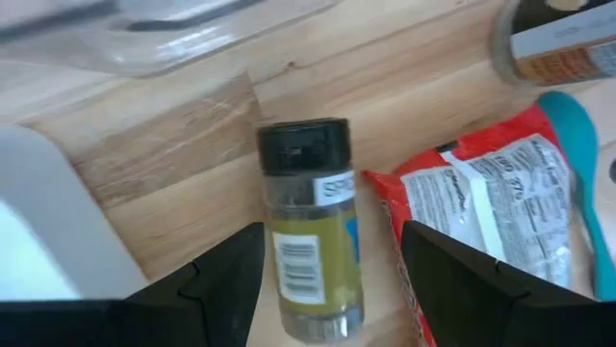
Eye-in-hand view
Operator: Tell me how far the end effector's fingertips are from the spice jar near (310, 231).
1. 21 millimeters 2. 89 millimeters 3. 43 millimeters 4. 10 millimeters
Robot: 1. 21 millimeters
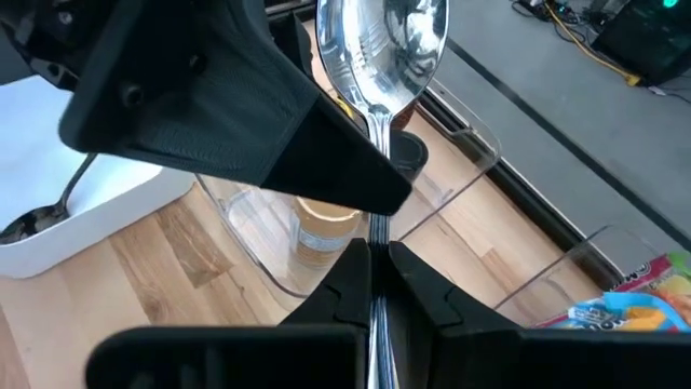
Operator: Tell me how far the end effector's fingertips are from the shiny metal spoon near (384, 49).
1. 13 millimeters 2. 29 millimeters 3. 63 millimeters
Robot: 3. 63 millimeters
